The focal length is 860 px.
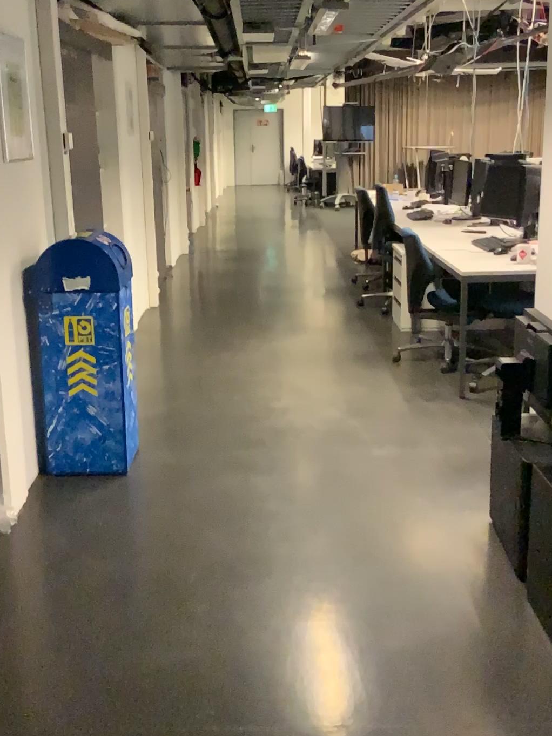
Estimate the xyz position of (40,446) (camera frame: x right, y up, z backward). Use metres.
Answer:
(-1.06, -0.35, -3.88)

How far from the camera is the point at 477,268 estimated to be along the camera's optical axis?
4.95m

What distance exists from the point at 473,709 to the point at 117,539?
4.94 ft

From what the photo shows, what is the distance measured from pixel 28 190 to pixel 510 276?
262 cm

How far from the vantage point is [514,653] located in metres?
2.58

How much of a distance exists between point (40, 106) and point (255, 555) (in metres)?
2.25

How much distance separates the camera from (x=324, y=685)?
2448 millimetres

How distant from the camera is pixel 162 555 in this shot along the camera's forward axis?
10.5 feet

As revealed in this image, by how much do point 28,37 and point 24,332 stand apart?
4.33ft

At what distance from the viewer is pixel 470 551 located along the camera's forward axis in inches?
125

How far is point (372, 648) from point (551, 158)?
1696mm

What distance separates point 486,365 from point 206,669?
2924 mm

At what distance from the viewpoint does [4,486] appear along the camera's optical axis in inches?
138

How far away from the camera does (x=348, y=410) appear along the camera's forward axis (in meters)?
4.71

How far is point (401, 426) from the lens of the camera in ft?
14.6

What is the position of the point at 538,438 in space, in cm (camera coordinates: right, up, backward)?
(85, -23, -283)

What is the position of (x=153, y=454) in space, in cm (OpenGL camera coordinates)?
(-59, -41, -416)

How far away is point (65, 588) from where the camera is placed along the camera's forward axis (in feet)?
9.72
